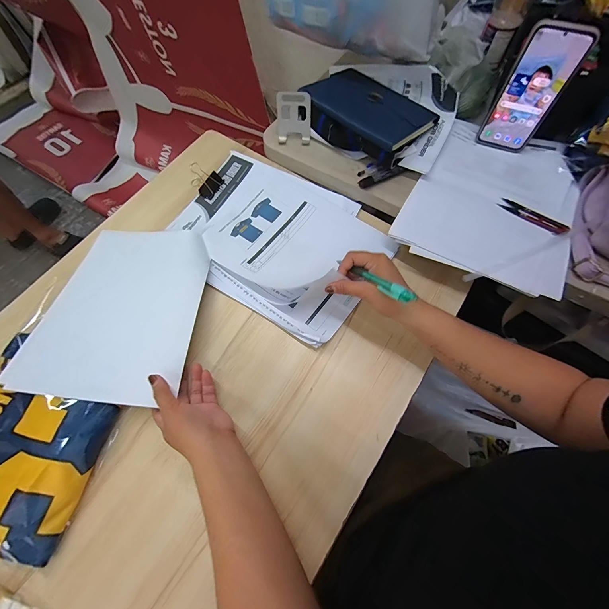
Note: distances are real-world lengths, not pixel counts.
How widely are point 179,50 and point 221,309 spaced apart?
115.0 centimetres

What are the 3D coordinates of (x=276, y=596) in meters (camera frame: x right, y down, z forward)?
(-0.024, 0.245, 0.245)

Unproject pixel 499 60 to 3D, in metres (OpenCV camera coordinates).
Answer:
(0.368, -0.459, 0.549)

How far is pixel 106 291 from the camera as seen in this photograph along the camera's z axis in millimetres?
460

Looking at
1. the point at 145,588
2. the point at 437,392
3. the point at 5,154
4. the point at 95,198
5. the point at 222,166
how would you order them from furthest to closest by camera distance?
the point at 5,154, the point at 95,198, the point at 437,392, the point at 222,166, the point at 145,588

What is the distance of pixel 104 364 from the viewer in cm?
40.9

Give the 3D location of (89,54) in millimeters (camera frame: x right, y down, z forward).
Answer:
(-970, -1128, 1313)

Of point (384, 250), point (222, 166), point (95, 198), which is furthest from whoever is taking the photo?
point (95, 198)

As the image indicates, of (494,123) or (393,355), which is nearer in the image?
(393,355)

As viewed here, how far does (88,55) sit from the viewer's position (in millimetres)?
1316

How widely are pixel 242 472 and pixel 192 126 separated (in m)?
1.484

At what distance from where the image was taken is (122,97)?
1.388 metres

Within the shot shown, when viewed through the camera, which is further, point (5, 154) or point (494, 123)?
point (5, 154)

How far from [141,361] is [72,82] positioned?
1.739m

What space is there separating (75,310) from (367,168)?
532mm

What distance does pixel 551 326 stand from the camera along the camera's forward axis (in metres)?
0.679

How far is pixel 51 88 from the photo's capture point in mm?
1805

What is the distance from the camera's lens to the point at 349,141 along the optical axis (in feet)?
1.711

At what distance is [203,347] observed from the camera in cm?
44.7

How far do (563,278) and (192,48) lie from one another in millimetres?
1302

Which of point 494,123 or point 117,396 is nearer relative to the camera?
point 117,396

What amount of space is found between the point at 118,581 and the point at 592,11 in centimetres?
107.8

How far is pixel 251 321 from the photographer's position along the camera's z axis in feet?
1.520
